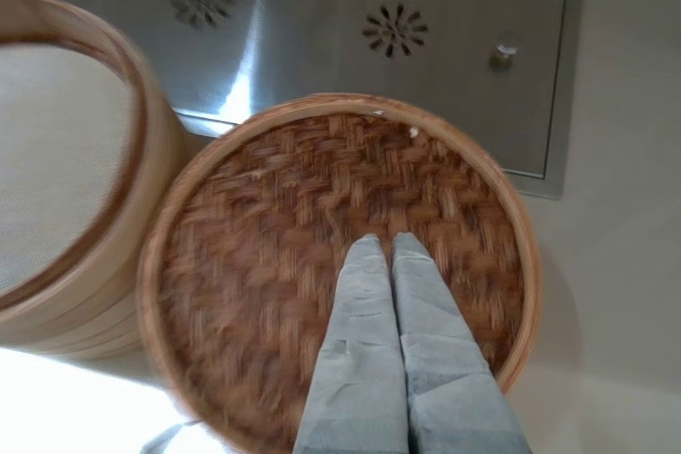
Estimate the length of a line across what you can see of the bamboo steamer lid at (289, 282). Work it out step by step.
Real size: about 27.8 cm
Endpoints: (143, 330), (522, 206)
Size in pixels = sqrt((522 - 143)^2 + (330 - 206)^2) = 399 px
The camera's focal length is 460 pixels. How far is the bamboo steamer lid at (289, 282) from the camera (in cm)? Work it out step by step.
Distance = focal length * real size / size in pixels = 460 * 27.8 / 399 = 32.1 cm
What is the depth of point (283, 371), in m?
0.309
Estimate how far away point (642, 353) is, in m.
0.474
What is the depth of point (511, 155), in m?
0.546
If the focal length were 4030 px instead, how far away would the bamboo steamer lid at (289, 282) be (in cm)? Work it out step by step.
Distance = focal length * real size / size in pixels = 4030 * 27.8 / 399 = 280.8 cm
